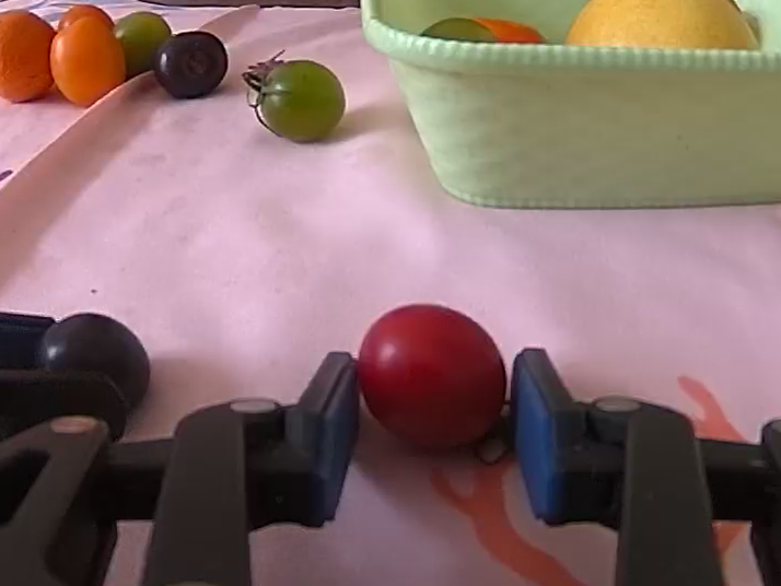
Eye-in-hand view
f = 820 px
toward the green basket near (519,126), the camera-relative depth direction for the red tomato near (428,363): farther
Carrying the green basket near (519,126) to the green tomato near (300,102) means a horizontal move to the left in the frame.
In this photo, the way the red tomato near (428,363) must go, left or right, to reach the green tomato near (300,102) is left.
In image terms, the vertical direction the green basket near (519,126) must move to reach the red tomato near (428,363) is down.
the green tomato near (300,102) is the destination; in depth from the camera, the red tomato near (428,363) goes farther
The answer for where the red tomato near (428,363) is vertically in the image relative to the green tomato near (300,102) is down.
